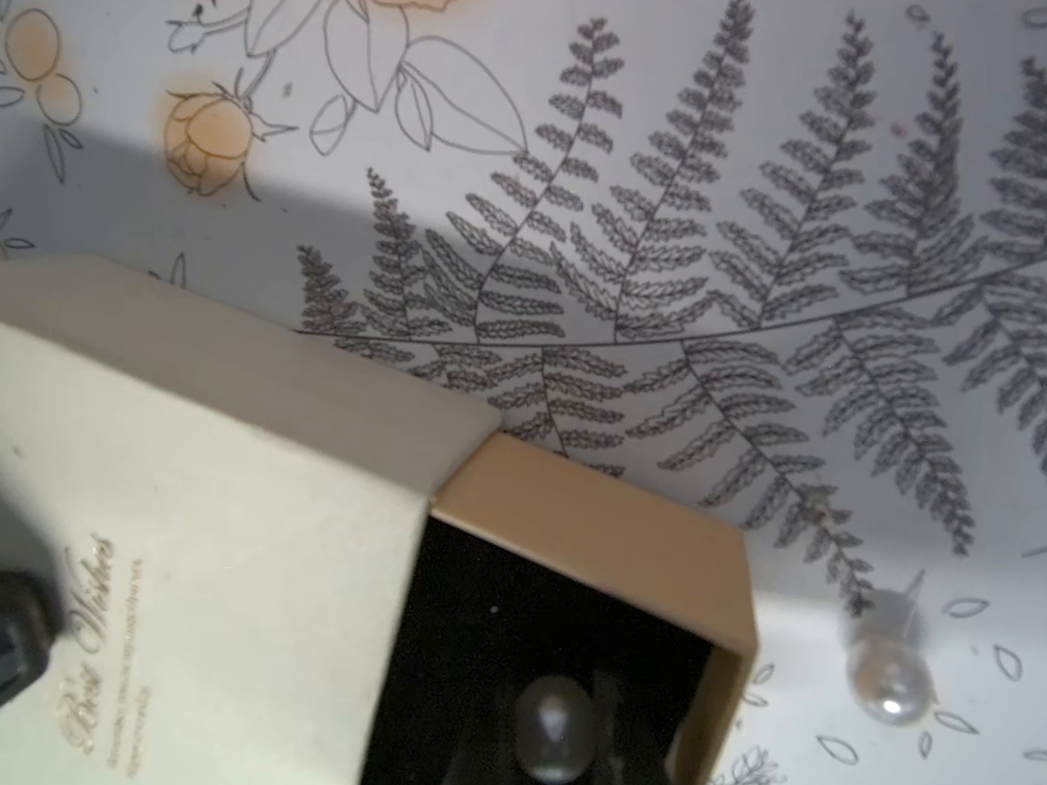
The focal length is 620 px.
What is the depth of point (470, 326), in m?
0.114
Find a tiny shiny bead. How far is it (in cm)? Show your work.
Pixel: (888, 672)
Opposite edges: (891, 638), (891, 725)
Size in the image = 725 - 638 = 87 px
True size ≈ 1.6 cm
Distance from the camera = focal length · true size / size in the image = 620 · 1.6 / 87 = 11.4 cm
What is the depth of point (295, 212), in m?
0.115
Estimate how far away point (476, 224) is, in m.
0.110
